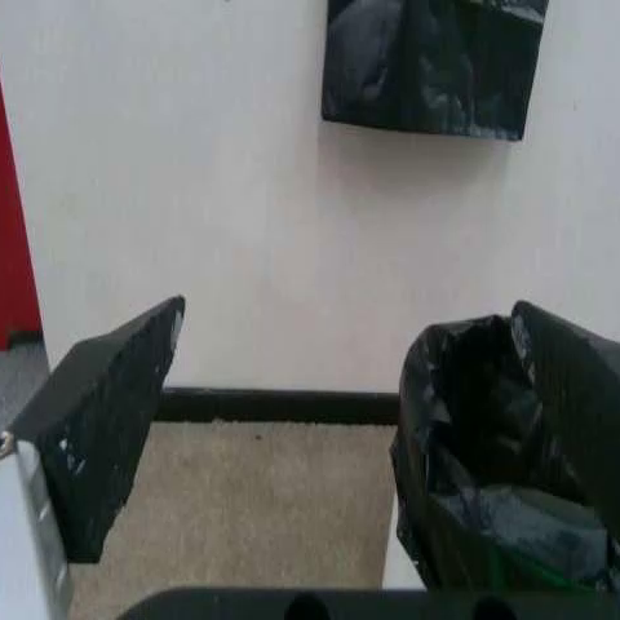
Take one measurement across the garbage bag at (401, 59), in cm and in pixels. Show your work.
Real span ≈ 27.3 cm
Endpoints: (326, 54), (533, 70)
Span in the image = sqrt((533 - 326)^2 + (70 - 54)^2) = 208 px
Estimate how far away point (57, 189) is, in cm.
56.4
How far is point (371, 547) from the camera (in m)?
0.603
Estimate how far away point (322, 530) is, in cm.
61.2
